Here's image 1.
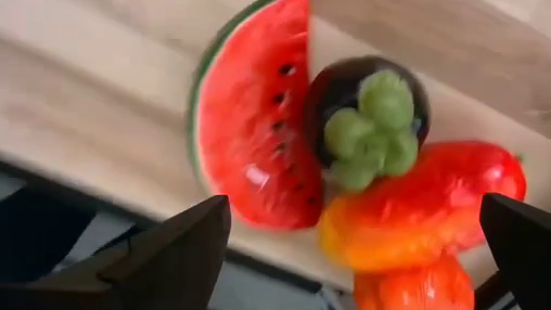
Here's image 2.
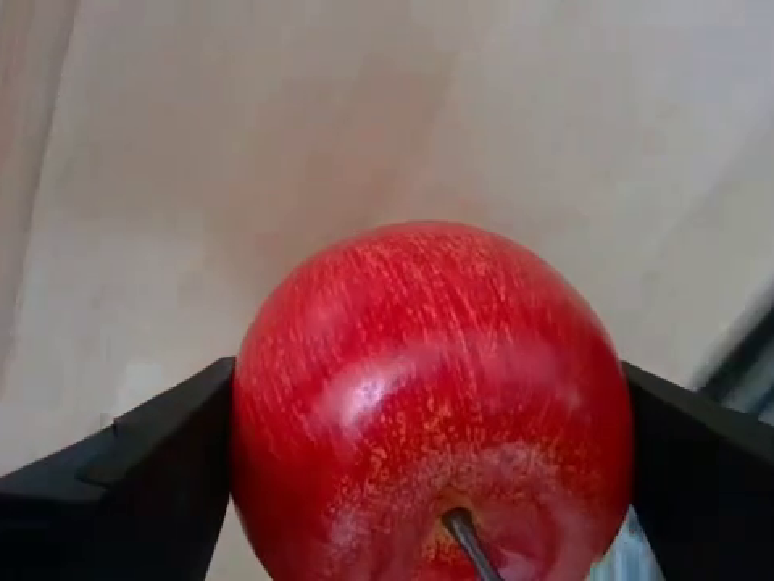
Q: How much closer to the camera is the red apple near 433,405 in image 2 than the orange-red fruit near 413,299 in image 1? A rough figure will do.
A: 130 mm
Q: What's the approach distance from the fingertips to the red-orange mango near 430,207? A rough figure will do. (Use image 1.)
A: 50 mm
